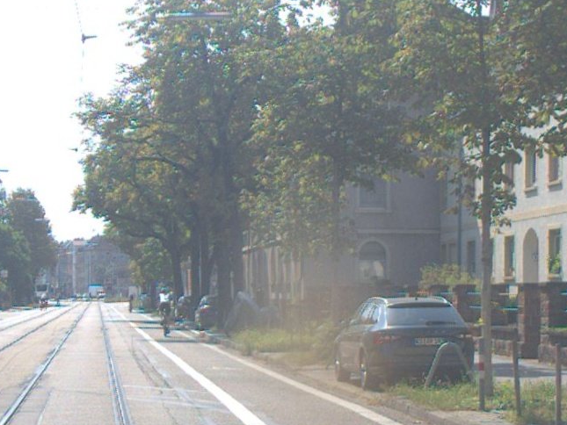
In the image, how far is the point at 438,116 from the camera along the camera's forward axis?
68.3 feet

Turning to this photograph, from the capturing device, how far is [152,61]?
53.6 m

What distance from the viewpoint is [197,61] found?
176 ft

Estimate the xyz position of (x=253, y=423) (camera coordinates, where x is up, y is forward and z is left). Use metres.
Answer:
(-2.41, 16.94, 0.35)

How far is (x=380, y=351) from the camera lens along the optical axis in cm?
2323

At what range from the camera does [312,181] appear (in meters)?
33.2

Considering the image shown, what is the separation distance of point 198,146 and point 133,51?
424 cm

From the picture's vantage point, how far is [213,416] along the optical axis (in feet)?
59.2

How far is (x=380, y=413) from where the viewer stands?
19285 millimetres

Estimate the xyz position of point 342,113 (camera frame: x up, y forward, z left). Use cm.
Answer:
(211, 3237, -130)

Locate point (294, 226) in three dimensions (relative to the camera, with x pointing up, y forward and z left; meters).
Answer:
(-0.35, 38.26, -0.29)

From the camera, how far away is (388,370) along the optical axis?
23.2 metres

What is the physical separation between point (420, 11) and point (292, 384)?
8719 millimetres

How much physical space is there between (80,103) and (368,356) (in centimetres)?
3308

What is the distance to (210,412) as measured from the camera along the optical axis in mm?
18746

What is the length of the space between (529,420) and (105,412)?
18.3 ft

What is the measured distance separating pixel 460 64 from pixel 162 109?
3509cm
